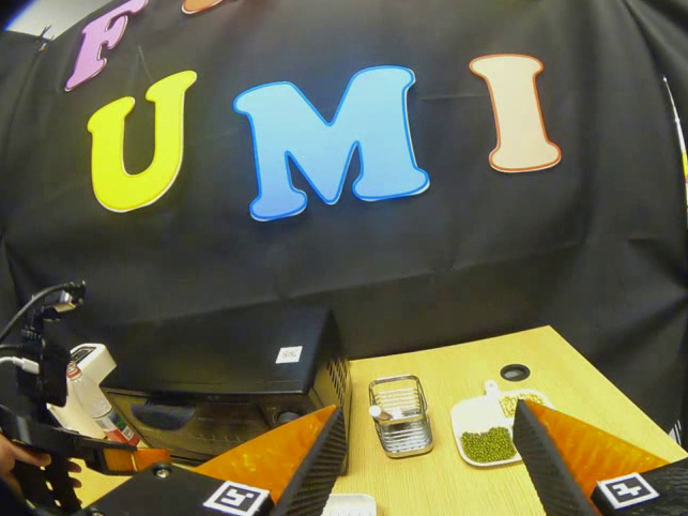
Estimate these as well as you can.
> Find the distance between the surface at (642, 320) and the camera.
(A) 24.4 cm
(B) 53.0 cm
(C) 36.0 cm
(B) 53.0 cm
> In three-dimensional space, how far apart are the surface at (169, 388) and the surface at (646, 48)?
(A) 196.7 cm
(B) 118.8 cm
(B) 118.8 cm
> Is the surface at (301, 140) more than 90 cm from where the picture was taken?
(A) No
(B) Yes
(A) No
